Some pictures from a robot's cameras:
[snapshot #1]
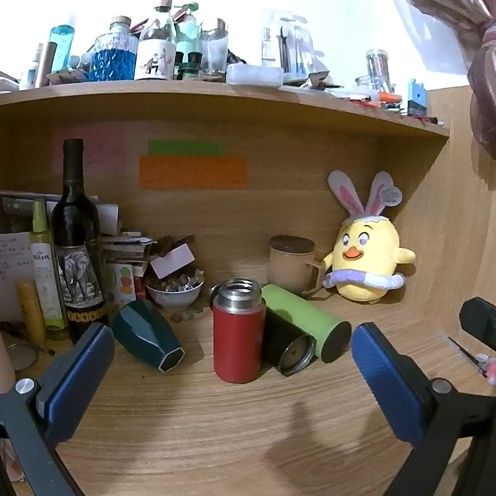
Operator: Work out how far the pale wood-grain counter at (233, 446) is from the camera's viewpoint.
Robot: The camera is 23.5 cm from the pale wood-grain counter at (233, 446).
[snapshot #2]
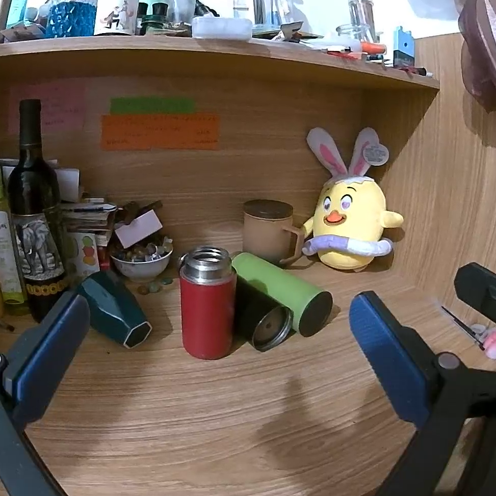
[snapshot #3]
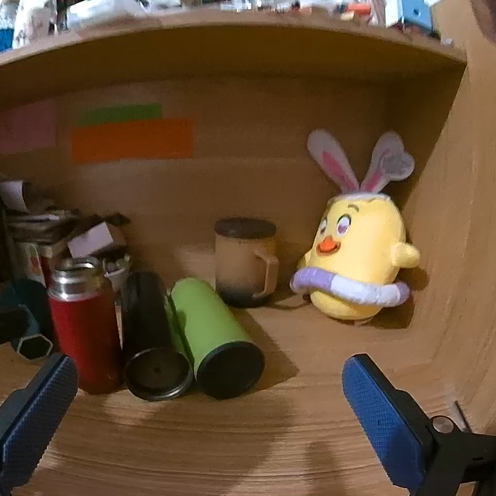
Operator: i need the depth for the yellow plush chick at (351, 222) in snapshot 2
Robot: I'd say 51.5 cm.
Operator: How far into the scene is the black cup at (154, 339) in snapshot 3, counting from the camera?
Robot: I'd estimate 27.5 cm.
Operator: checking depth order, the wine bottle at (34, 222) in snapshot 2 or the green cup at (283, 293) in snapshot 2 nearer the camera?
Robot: The wine bottle is nearer the lens.
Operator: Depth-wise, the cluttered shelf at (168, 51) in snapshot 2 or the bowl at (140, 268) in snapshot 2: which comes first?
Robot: That's the cluttered shelf.
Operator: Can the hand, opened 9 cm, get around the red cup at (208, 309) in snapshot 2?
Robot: Yep.
